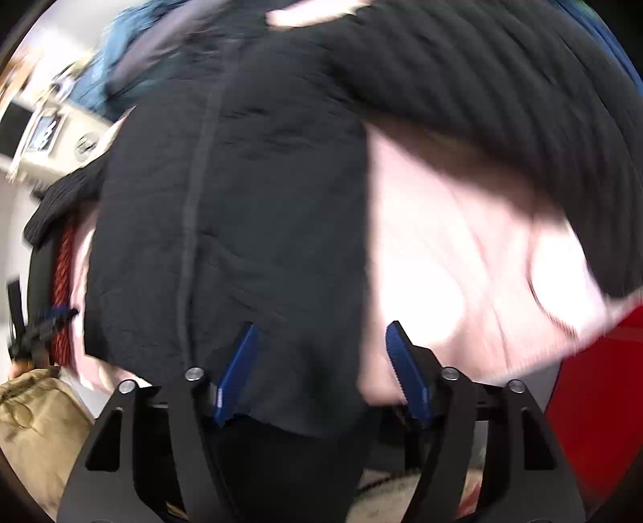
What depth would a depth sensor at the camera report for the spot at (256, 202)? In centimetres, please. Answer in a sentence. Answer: The estimated depth of the spot at (256, 202) from the camera is 24 centimeters.
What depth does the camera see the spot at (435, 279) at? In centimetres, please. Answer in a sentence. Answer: Along the camera's viewing axis, the spot at (435, 279) is 21 centimeters out.
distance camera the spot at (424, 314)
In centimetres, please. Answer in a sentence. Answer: In camera coordinates, the spot at (424, 314) has a depth of 21 centimeters.
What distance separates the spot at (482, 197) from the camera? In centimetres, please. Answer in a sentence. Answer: Looking through the camera, the spot at (482, 197) is about 20 centimeters away.
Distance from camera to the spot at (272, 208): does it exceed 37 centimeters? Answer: No.
